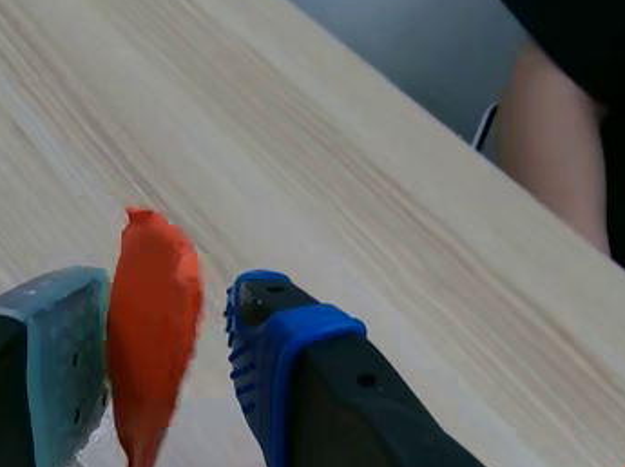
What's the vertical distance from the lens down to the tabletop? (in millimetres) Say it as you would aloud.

Two hundred seventy-eight millimetres.

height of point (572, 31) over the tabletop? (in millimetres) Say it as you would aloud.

Thirty-four millimetres.

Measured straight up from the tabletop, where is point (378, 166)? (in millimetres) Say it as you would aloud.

Zero millimetres.

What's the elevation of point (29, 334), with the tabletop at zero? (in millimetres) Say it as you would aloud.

One hundred ninety-four millimetres.

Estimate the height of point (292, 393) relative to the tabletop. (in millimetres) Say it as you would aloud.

One hundred ninety-three millimetres.

